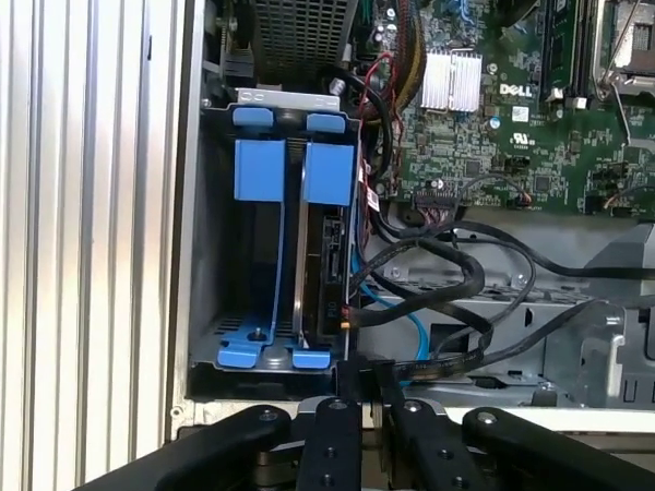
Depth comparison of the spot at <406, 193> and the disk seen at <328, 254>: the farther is the spot at <406, 193>.
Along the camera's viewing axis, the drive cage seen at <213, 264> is 0.24 metres out.
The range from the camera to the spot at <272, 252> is 0.34 metres.
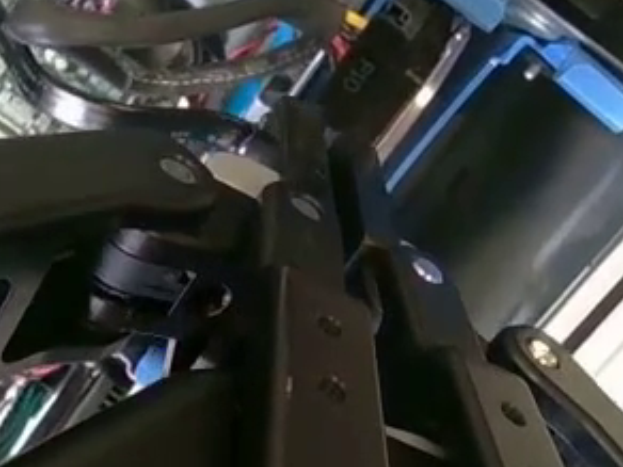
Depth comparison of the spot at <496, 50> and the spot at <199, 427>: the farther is the spot at <496, 50>.
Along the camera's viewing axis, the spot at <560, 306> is 0.17 metres out.
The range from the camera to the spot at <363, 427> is 0.08 metres.
